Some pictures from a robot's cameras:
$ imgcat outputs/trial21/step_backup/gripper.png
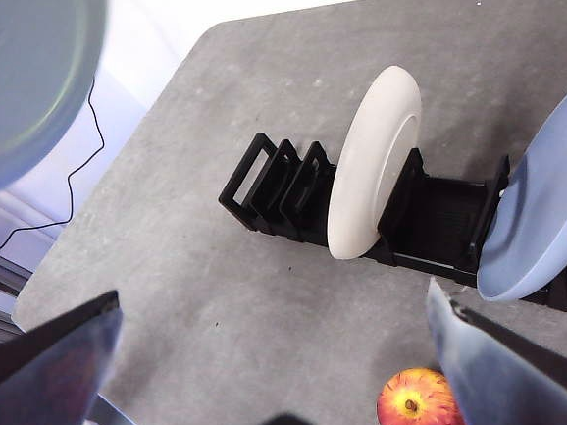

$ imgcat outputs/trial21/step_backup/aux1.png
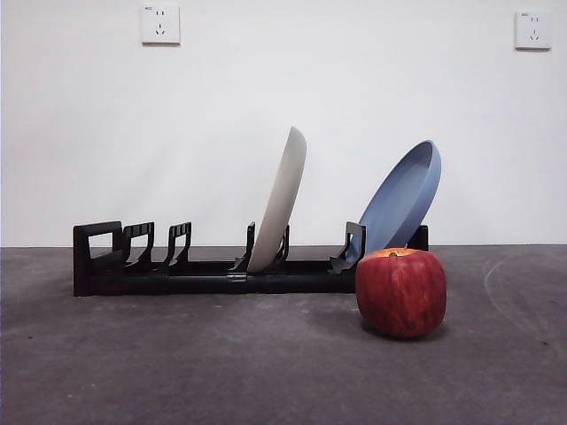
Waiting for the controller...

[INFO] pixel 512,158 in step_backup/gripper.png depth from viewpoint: 19.9 inches
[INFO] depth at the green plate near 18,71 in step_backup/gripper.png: 8.1 inches
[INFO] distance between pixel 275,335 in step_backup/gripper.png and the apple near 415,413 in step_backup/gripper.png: 8.2 inches
